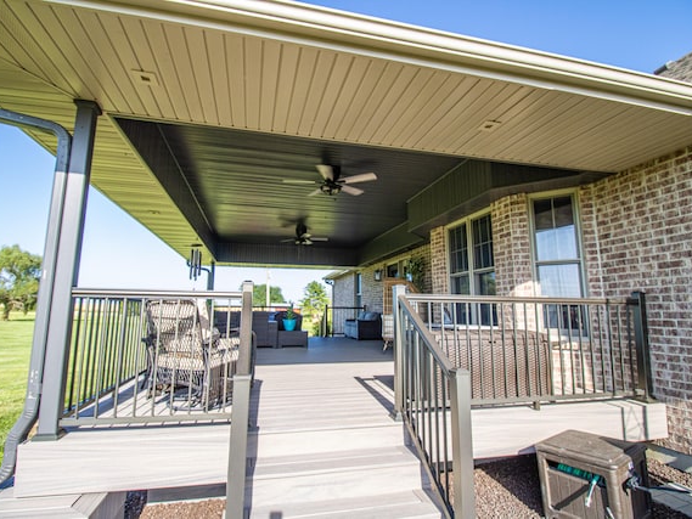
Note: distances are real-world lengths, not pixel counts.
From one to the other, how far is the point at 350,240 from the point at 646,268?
774 cm

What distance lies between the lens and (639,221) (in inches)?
146

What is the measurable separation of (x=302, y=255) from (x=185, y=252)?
3.56 metres

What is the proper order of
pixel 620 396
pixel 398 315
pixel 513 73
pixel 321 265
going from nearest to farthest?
1. pixel 513 73
2. pixel 398 315
3. pixel 620 396
4. pixel 321 265

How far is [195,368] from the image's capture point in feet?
9.99

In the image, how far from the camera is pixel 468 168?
5.09 metres

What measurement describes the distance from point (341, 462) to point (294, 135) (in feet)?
8.58

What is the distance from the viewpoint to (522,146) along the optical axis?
3405mm

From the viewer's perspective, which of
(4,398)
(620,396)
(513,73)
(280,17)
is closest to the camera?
(280,17)

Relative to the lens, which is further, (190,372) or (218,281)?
(218,281)

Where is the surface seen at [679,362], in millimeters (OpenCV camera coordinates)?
(2979, 927, 3326)

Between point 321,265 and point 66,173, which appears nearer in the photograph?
point 66,173

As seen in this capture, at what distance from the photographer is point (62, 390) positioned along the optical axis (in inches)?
91.1

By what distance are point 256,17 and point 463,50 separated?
1200 mm

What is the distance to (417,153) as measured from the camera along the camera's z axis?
4.88m

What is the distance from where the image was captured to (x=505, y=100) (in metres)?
2.63

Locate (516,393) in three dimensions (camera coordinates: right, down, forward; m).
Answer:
(1.48, 1.16, 3.18)

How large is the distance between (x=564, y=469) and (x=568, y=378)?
205 cm

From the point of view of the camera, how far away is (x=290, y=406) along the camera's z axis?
317 centimetres

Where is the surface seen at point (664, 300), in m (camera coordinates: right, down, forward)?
(2.95, 0.38, 3.44)

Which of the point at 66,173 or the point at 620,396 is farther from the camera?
the point at 620,396

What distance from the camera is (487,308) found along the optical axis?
17.8 feet

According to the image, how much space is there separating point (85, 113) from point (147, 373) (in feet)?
8.26
